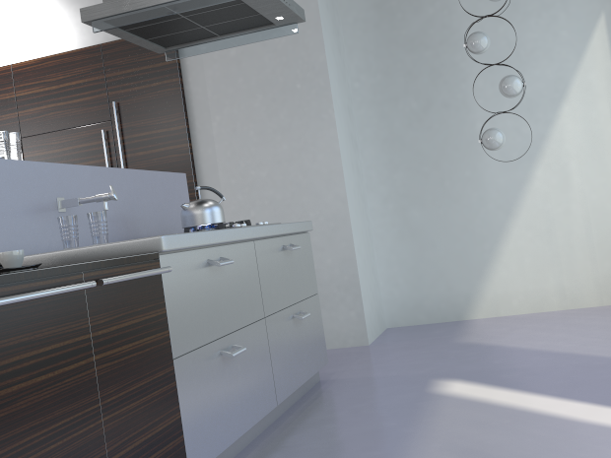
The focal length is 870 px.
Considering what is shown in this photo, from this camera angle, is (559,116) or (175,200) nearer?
(175,200)

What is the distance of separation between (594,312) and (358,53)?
8.66ft

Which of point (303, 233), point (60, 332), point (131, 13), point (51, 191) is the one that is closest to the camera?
point (60, 332)

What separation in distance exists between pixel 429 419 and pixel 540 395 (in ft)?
1.78

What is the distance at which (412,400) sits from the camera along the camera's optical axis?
4.18 meters

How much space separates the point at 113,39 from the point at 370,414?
3883 mm

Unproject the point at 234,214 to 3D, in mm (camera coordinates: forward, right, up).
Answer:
(6411, -527, 109)

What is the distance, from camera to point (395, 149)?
6983 mm

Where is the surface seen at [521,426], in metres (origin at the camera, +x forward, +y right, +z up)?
(3.44, 0.82, -0.75)

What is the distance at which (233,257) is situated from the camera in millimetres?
3657

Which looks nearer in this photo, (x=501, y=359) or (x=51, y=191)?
(x=51, y=191)

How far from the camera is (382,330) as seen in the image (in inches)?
269

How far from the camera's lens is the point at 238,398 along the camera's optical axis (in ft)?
11.4

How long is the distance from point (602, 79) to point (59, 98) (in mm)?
4091

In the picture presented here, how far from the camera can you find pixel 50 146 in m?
6.68

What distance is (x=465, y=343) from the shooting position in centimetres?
573

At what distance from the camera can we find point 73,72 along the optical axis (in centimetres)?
661

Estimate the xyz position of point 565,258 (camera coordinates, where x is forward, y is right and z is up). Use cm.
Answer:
(672, 192, -22)

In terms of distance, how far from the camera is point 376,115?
23.0 ft

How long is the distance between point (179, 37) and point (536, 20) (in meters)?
3.09

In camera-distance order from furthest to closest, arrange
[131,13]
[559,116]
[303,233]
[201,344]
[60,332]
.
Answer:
1. [559,116]
2. [303,233]
3. [131,13]
4. [201,344]
5. [60,332]

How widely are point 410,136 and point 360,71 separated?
663mm
